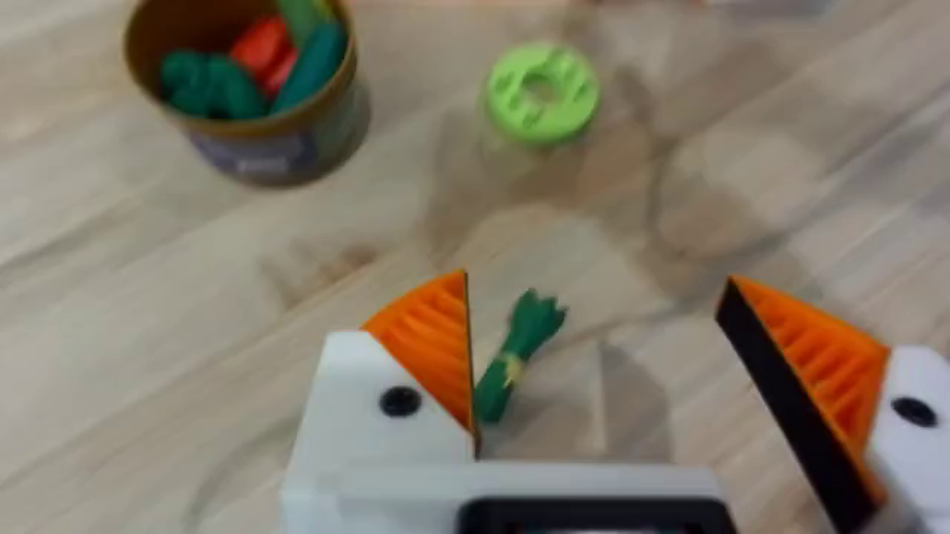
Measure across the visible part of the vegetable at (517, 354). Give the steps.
Real span ~ 9.4 cm
Edges: (482, 425), (547, 296)
Span in the image = sqrt((547 - 482)**2 + (425 - 296)**2) = 144 px
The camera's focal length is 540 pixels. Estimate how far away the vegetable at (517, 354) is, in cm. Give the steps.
Depth = focal length * real span / span in the image = 540 * 9.4 / 144 = 35.2 cm
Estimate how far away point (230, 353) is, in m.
0.368
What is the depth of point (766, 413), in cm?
37.6
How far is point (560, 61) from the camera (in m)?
0.438
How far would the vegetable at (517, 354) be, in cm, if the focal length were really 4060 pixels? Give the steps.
Depth = focal length * real span / span in the image = 4060 * 9.4 / 144 = 265.0 cm
